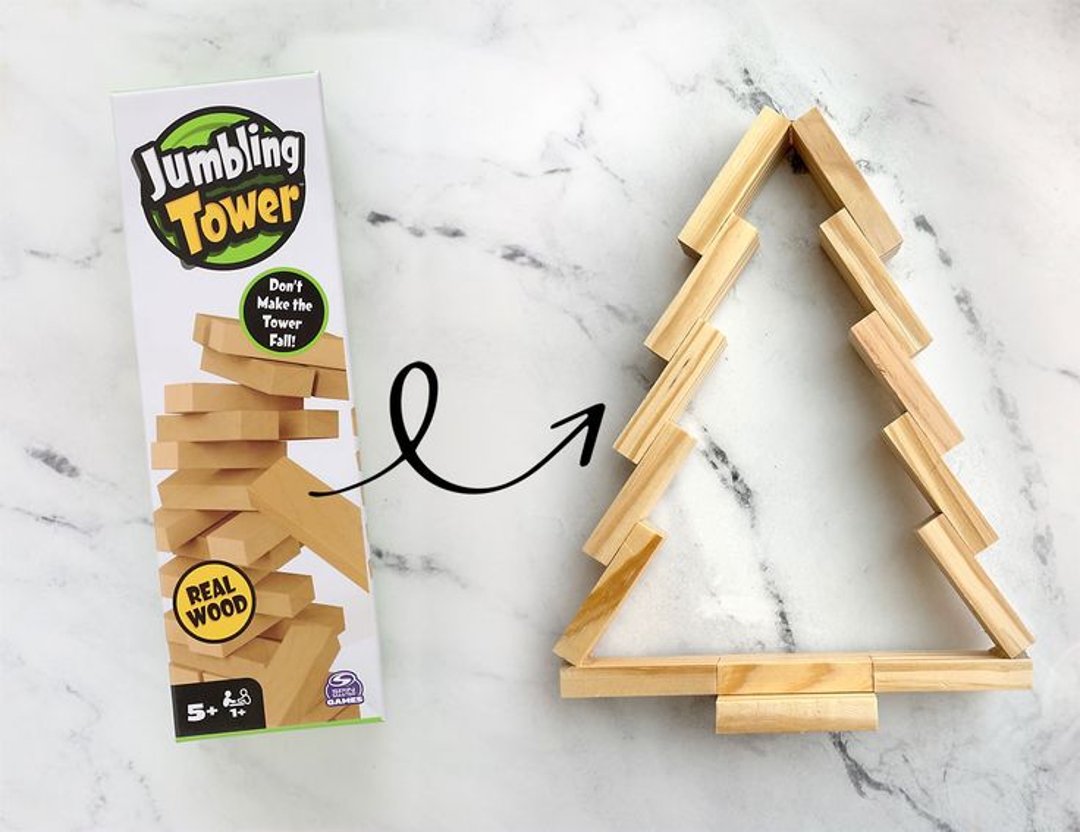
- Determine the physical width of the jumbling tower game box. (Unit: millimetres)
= 88
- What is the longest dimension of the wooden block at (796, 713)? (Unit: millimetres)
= 71
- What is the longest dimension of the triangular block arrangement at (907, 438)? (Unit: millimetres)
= 276
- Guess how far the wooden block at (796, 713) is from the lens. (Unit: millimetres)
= 760
